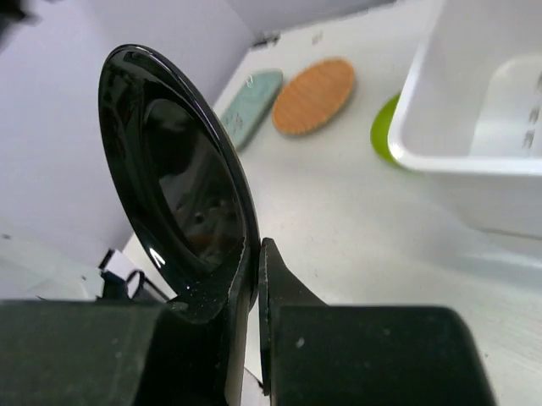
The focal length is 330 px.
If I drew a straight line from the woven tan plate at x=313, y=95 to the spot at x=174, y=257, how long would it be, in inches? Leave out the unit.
20.2
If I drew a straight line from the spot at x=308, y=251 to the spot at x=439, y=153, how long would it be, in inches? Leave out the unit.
8.8
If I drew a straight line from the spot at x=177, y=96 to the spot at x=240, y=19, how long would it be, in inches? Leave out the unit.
36.6
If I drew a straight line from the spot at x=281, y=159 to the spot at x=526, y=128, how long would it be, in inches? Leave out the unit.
14.7
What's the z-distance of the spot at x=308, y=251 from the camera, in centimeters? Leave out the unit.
48.6
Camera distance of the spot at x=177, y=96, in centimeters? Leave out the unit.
16.6
